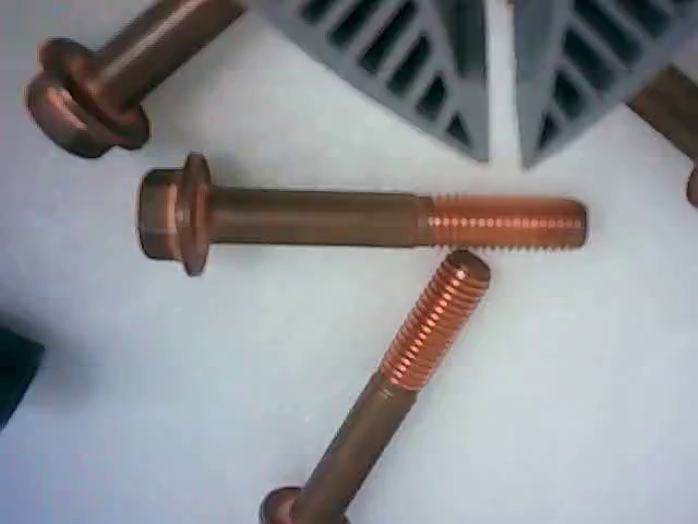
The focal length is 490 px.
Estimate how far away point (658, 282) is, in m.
0.194
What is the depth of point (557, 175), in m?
0.196
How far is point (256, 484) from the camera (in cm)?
19.8
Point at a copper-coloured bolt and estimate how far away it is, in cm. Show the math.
Location: (321, 218)
Opposite edges: (139, 214), (586, 214)
Span in the image = 586 - 139 = 447 px
Physical span ~ 15.5 cm
Distance = focal length * physical span / span in the image = 490 * 15.5 / 447 = 17.0 cm
